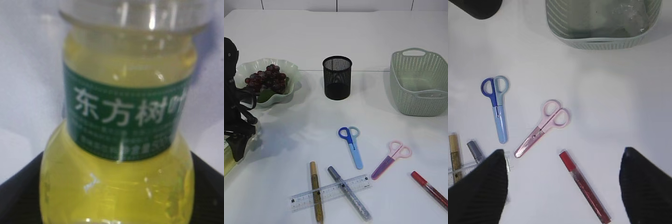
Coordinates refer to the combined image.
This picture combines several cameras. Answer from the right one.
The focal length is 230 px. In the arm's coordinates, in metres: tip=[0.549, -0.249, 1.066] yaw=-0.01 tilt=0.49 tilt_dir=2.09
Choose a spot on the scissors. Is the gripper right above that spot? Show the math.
Scissors: at (542, 129)
Going straight down, the gripper lands at: (601, 118)
Gap right in the image ~ -0.102 m
Gap up in the image ~ -0.020 m
Image right, in the arm's axes = (cos(yaw), sin(yaw)) = (cos(-0.01), sin(-0.01)) = (1.000, -0.010)
Image up, in the arm's axes = (-sin(yaw), cos(yaw)) = (0.010, 1.000)
Move = gap right * image right + gap up * image up = -0.102 * (1.000, -0.010) + (-0.020) * (0.010, 1.000) = (-0.102, -0.019) m
Target = tip + move = (0.549, -0.249) + (-0.102, -0.019) = (0.447, -0.268) m
Distance to move = sqrt((-0.102)**2 + (-0.019)**2) = 0.104 m
Lined up (within 0.02 m)? 0.104 >= 0.02, so no
